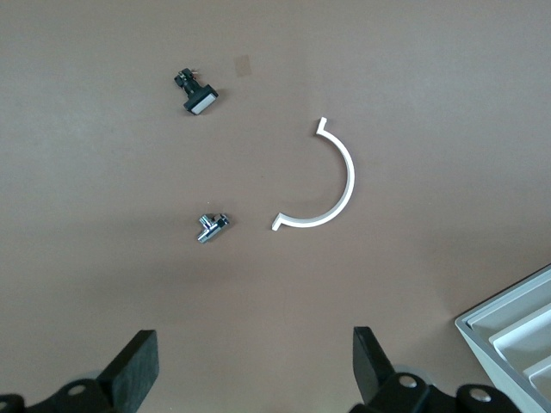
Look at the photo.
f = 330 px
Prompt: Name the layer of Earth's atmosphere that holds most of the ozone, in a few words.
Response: The stratosphere

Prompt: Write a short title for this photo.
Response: Small parts on a plain surface

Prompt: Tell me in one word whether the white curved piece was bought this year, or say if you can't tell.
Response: Unknown

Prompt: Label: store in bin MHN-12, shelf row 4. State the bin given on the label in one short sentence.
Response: The bin on the label is MHN-12.

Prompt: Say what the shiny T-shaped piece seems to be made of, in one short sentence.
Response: It seems to be made of metal.

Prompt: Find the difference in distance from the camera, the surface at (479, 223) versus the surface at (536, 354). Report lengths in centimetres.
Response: 8.2

